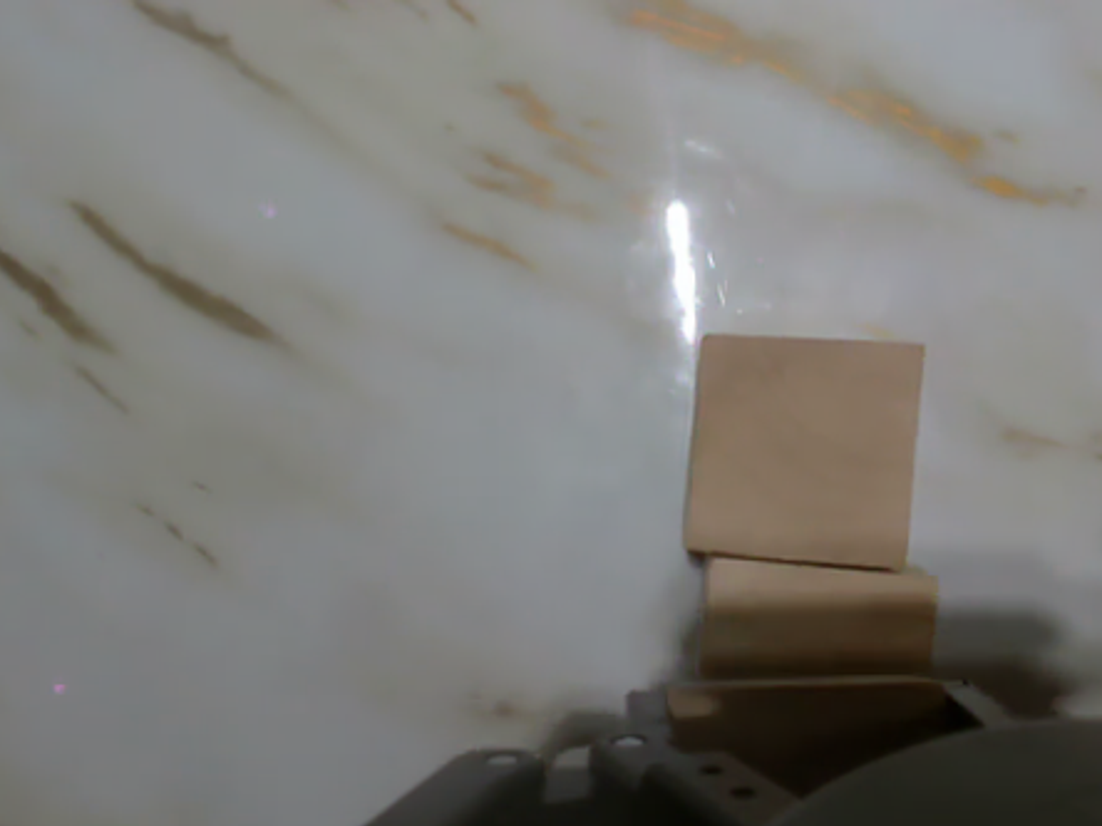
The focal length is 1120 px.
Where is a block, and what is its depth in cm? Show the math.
Pixel: (807, 400)
Edges: (694, 439), (912, 458)
Apparent span = √((912 - 694)² + (458 - 439)²) = 219 px
Actual span ≈ 4.7 cm
Distance = focal length · actual span / apparent span = 1120 · 4.7 / 219 = 24.0 cm
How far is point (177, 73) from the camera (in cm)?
30.6
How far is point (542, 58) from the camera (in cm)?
29.8
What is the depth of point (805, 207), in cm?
29.3
